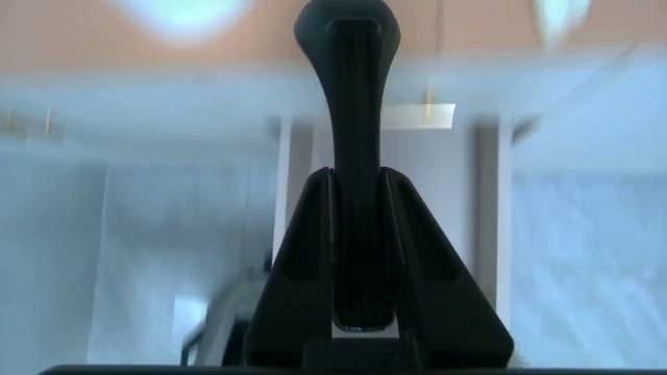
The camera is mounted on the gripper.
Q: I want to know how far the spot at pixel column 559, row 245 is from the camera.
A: 89.2 cm
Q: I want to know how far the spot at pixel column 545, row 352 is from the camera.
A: 90.5 cm
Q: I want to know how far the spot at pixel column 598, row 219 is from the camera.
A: 86.8 cm
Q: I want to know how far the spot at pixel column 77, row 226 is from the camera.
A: 109.7 cm
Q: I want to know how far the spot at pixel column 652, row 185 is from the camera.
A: 83.5 cm
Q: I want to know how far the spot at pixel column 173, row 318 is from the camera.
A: 110.9 cm
